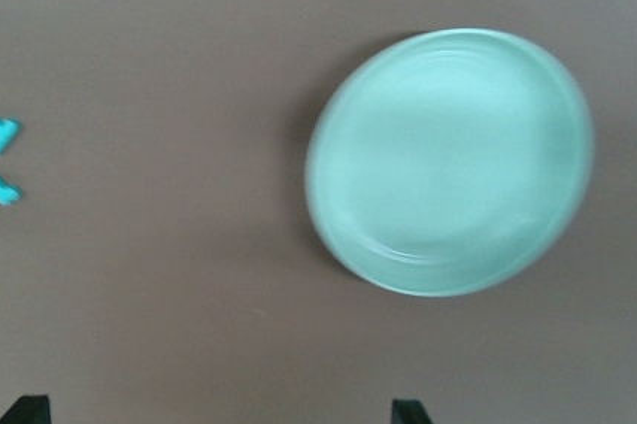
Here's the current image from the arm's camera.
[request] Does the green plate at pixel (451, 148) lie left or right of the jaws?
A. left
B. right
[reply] B. right
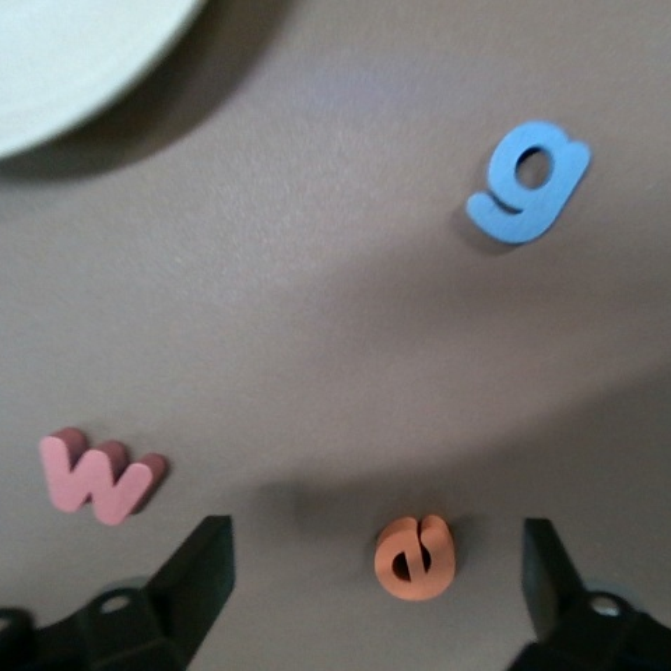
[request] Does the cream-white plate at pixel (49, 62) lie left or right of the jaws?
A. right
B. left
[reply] B. left
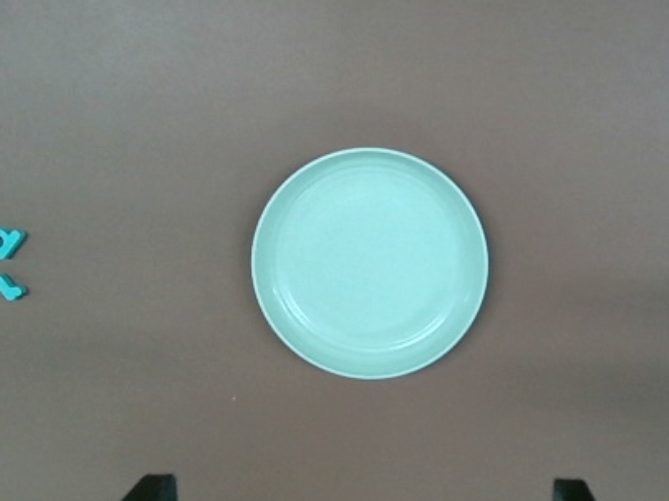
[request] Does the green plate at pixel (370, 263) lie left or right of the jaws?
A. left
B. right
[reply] A. left
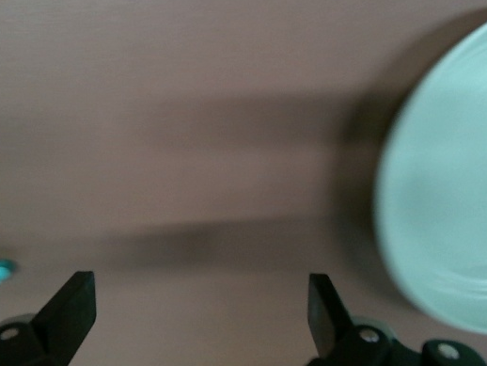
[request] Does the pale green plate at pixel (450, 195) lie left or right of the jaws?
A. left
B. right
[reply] B. right
